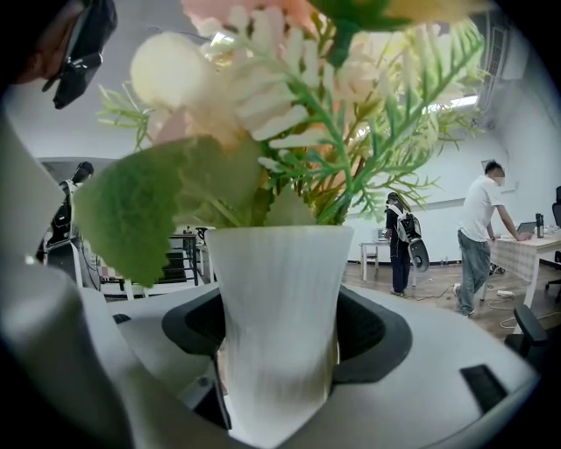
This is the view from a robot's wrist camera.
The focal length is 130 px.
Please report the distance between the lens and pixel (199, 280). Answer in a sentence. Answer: The range from the camera to pixel (199, 280) is 235 cm.
